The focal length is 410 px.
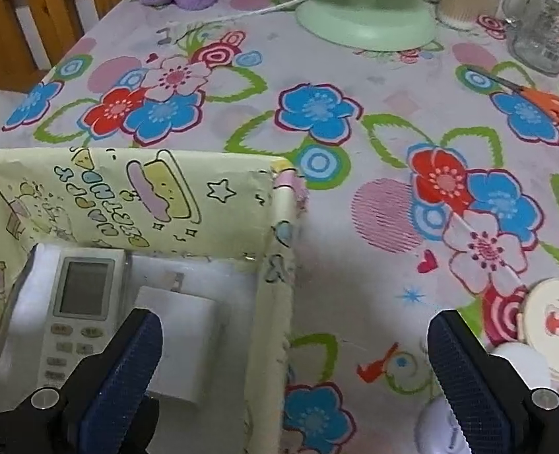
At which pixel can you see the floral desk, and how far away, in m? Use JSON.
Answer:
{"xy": [363, 126], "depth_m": 0.328}

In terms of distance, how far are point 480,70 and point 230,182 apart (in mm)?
345

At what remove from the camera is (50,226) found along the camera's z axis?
227 millimetres

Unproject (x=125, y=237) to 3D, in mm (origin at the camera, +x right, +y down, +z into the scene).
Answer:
(-90, 7, 226)

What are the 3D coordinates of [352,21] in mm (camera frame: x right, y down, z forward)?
(78, -222, 396)

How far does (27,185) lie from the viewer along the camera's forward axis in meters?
0.20

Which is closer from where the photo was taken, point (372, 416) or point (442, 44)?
point (372, 416)

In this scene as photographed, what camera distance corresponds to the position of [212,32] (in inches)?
16.68

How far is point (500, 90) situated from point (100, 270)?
0.40 metres

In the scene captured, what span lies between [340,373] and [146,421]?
0.14 meters

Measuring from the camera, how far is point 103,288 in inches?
8.58

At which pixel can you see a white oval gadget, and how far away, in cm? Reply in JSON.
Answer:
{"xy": [436, 436], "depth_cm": 18.6}

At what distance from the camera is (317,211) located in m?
0.28

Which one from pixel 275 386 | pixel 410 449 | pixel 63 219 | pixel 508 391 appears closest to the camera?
pixel 508 391

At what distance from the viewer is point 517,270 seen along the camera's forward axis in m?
0.25

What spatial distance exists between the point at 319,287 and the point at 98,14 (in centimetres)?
58.6

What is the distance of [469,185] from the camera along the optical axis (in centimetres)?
29.2

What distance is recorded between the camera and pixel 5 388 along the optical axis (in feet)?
0.64

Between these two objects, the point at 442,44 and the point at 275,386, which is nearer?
the point at 275,386
